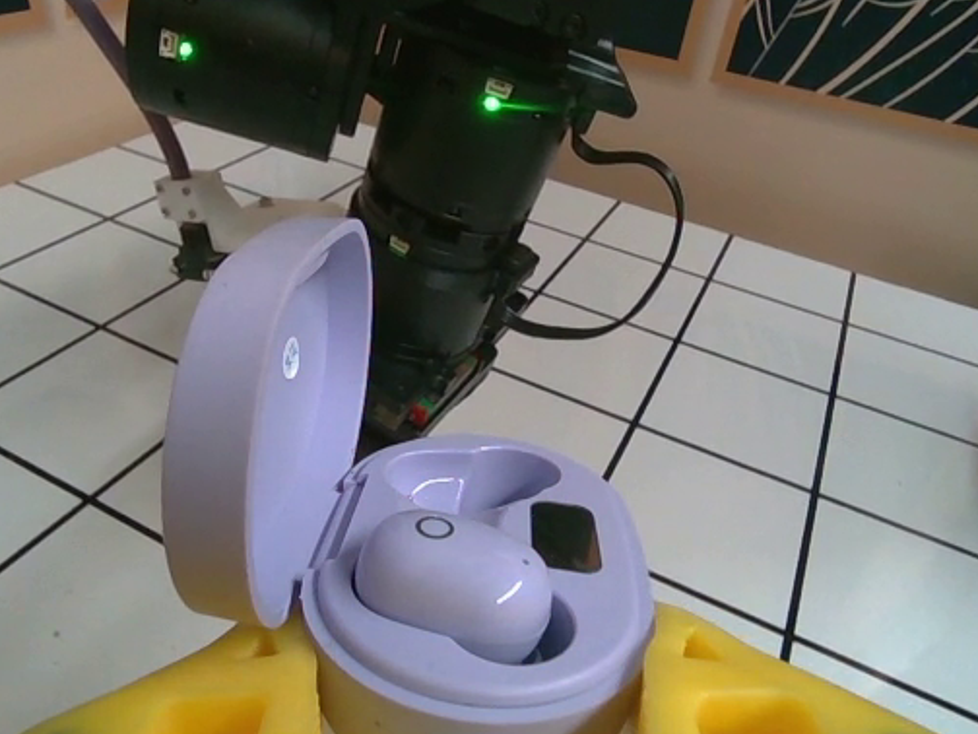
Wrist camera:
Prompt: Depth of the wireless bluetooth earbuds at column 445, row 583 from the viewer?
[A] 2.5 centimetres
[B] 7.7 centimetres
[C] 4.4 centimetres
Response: [B] 7.7 centimetres

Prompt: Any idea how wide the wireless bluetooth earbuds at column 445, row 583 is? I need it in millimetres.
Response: 13 millimetres

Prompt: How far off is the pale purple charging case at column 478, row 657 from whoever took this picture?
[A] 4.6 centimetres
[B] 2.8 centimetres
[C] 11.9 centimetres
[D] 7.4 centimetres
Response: [D] 7.4 centimetres

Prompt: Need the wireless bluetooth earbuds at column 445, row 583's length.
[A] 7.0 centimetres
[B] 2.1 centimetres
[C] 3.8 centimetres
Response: [B] 2.1 centimetres

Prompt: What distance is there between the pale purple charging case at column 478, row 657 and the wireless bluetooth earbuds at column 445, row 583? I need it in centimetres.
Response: 0.8 centimetres

